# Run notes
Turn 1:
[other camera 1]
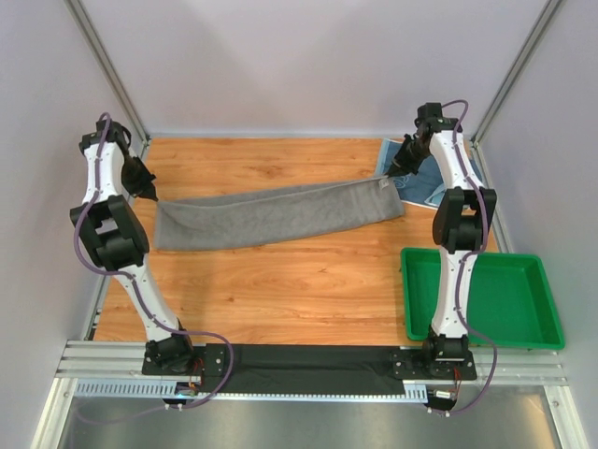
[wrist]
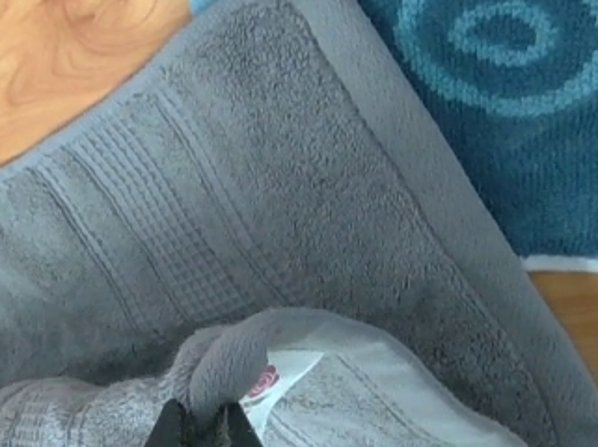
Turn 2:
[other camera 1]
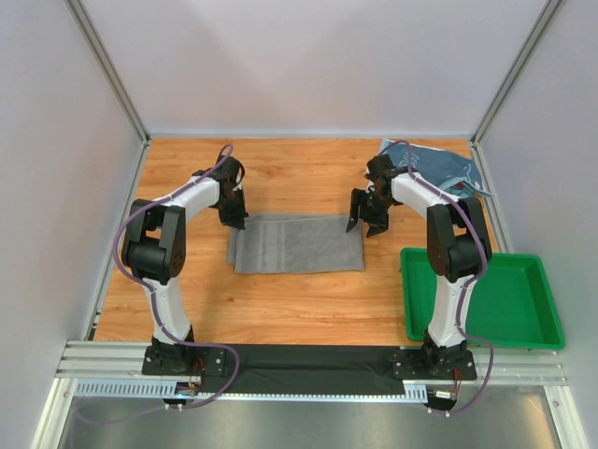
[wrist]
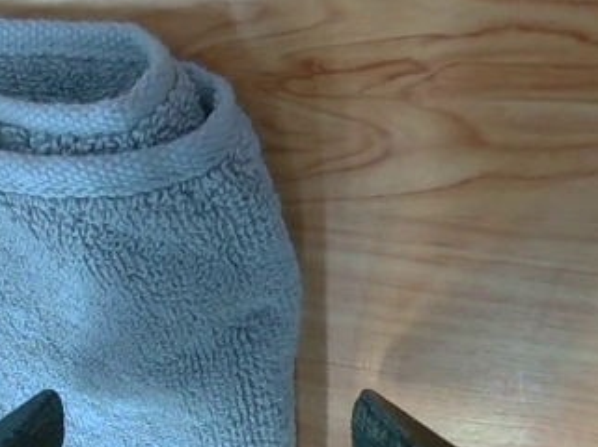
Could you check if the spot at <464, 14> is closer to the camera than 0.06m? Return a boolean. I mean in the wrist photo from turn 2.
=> False
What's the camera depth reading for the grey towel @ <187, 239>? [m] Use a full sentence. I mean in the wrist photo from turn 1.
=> The grey towel @ <187, 239> sits 0.236m from the camera.
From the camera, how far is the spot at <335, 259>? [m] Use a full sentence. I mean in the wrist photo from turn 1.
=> Seen from the camera, the spot at <335, 259> lies at a depth of 0.216m.
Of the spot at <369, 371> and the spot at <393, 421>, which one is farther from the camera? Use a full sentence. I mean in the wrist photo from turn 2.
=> Of the spot at <393, 421> and the spot at <369, 371>, the more distant from the viewpoint is the spot at <369, 371>.
